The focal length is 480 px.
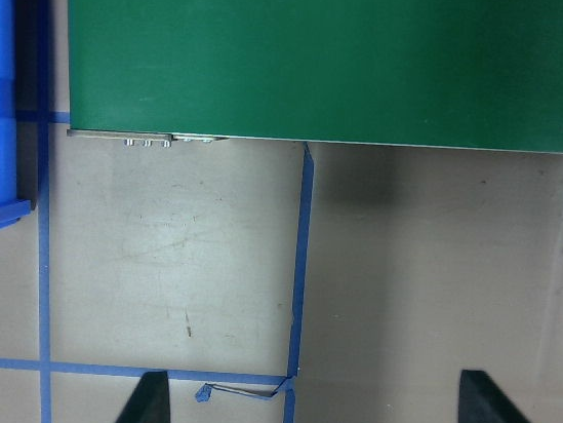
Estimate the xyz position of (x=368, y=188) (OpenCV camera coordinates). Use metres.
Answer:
(0.080, -0.021, 0.436)

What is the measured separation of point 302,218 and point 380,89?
14.2 centimetres

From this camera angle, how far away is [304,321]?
0.456 meters

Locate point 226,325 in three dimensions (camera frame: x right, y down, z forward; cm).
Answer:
(-5.3, 11.0, 45.7)

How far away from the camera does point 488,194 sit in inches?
17.22

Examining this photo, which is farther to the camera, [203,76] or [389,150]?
[389,150]

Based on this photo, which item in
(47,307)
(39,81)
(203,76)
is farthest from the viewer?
(47,307)

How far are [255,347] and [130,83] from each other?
0.870 feet

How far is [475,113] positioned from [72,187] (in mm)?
349

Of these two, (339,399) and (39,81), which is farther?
(339,399)

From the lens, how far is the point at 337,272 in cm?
44.9

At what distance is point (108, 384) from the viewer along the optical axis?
1.529ft

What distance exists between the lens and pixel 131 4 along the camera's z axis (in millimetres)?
342

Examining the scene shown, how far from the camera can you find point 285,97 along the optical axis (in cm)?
35.2

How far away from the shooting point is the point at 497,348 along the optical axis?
0.462 m

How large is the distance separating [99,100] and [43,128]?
10.8 cm

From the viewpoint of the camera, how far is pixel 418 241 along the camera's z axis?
445mm

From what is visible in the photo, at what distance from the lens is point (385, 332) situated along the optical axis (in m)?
0.459

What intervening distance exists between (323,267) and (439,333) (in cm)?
13.0

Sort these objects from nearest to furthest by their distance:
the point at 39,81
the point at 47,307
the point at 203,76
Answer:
the point at 203,76 → the point at 39,81 → the point at 47,307

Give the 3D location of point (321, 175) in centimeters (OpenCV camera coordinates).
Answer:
(3.7, -3.3, 43.4)

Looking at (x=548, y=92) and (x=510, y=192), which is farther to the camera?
(x=510, y=192)

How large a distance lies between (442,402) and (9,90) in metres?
0.493
